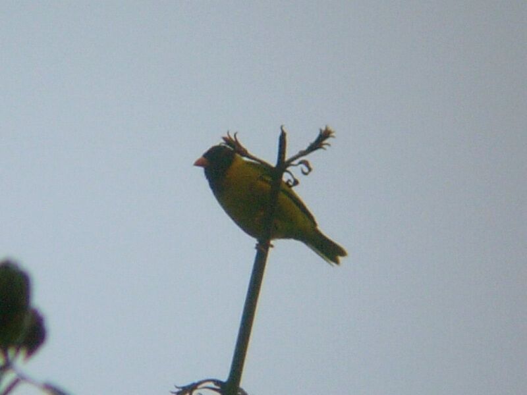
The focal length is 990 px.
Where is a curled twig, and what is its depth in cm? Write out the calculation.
Pixel: (242, 149)
Opposite edges: (223, 136), (271, 168)
Size in pixels = sqrt((271 - 223)**2 + (168 - 136)**2) = 58 px
Actual size ~ 4.1 cm
Depth = focal length * actual size / size in pixels = 990 * 4.1 / 58 = 70.0 cm
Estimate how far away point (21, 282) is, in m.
0.59
